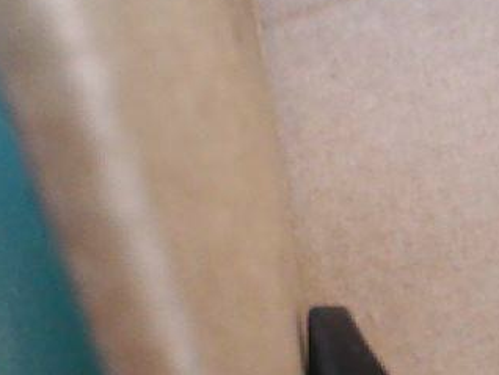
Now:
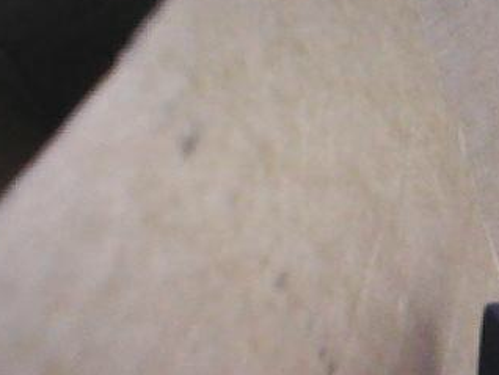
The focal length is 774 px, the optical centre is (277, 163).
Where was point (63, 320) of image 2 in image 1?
moved
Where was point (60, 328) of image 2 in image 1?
moved
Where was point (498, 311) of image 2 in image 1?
on the gripper
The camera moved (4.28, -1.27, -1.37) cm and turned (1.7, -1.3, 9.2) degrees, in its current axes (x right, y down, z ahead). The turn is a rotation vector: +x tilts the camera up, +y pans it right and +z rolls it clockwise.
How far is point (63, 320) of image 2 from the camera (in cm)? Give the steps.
Same point in image 1: it moved, so can't triangulate
Depth ~ 6.4 cm
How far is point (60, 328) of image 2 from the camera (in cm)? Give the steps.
Same point in image 1: it moved, so can't triangulate
Depth ~ 6.4 cm
